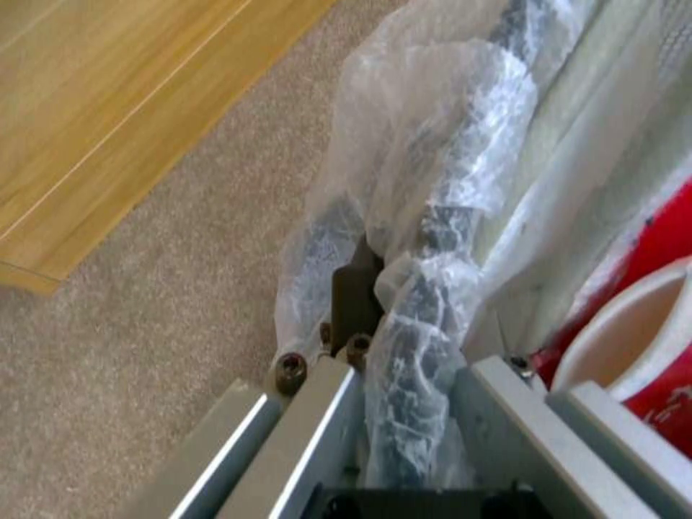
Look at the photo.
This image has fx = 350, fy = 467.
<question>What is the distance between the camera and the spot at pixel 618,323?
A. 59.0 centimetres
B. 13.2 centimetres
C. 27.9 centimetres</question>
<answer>B</answer>
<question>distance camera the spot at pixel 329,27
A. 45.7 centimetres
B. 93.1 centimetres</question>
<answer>A</answer>
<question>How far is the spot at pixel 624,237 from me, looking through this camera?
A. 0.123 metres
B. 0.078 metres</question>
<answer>A</answer>
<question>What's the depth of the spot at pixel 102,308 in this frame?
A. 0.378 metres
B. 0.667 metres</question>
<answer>A</answer>
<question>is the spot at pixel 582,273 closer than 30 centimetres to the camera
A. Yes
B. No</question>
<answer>A</answer>
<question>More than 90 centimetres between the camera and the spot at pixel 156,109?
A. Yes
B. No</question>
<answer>B</answer>
